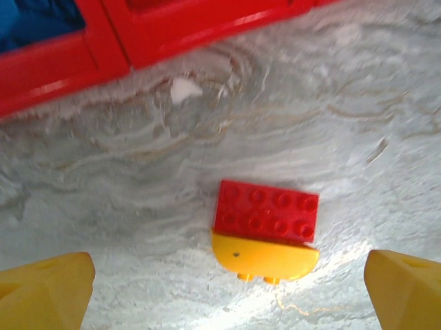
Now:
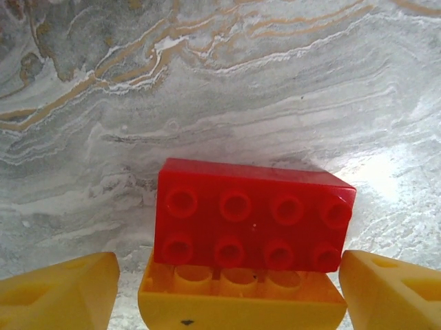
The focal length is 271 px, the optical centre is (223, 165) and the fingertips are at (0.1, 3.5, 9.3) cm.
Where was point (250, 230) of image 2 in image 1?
[266, 213]
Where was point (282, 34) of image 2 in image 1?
[279, 121]
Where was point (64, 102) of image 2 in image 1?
[171, 147]
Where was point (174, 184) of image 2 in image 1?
[228, 186]
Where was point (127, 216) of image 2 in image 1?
[195, 211]
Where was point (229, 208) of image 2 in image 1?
[256, 200]
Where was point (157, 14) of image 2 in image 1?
[221, 110]
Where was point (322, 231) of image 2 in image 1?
[304, 215]
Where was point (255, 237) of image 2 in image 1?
[269, 217]
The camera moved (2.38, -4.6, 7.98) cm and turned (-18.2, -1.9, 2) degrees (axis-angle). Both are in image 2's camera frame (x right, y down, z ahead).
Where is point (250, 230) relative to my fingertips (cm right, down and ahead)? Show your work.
In image 1: (266, 213)
Lens distortion: small
Corrected for the turn = (266, 213) rotated by (18.2, 1.9, -2) degrees = (275, 124)
Shift in y = 124 − 230 = -106 px
Pixels from centre = 124 − 165 = -41 px
Depth = (focal length × move down − pixels from centre × move ahead) / shift = (271 × (-4.6) − (-41) × 7.98) / (-106) = (-1246.6 − (-327.18)) / (-106) = -919.42 / (-106) = 8.7 cm
Right of the camera = (x − centre x) × depth / focal length = (250 − 223) × 8.7 / 271 = 0.9 cm
Down from the camera = (y − centre y) × depth / focal length = (230 − 165) × 8.7 / 271 = 2.1 cm
From the fingertips = (right, down, depth) − fingertips = (0.9, 2.1, 8.7) − (0.1, 3.5, 9.3) = (0.8, -1.4, -0.6) cm
Would closing now pinch that exact spot? maybe
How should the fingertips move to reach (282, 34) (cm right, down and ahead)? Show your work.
In image 1: (279, 121)
Lens distortion: small, but the point shifts too little to triangulate reliably
Depth ≈ 9.2 cm
Right of the camera = (x − centre x) × depth / focal length = (282 − 223) × 9.2 / 271 = 2.0 cm
Down from the camera = (y − centre y) × depth / focal length = (34 − 165) × 9.2 / 271 = -4.4 cm
From the fingertips = (right, down, depth) − fingertips = (2.0, -4.4, 9.2) − (0.1, 3.5, 9.3) = (1.9, -7.9, -0.1) cm
Would closing now pinch that exact spot? no
